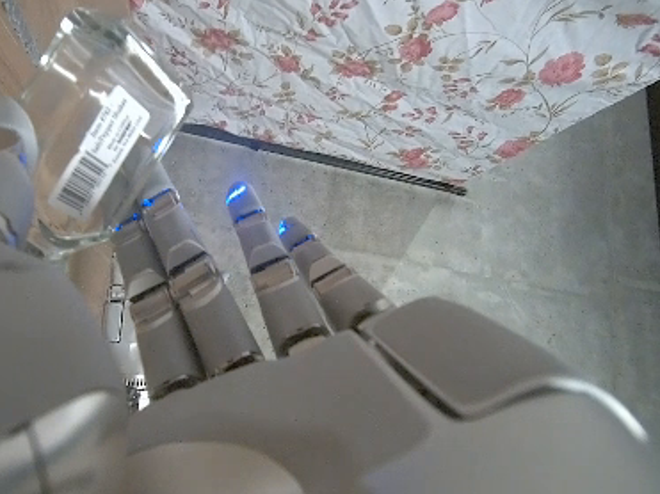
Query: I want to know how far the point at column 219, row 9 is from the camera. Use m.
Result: Its depth is about 0.600 m.
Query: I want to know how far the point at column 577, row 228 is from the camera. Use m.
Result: Its depth is about 1.375 m.
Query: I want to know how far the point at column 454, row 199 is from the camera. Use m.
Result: Its depth is about 1.244 m.
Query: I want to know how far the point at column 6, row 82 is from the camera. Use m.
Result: Its depth is about 0.258 m.
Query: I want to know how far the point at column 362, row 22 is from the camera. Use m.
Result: Its depth is about 0.629 m.
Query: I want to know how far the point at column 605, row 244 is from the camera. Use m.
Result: Its depth is about 1.397 m.
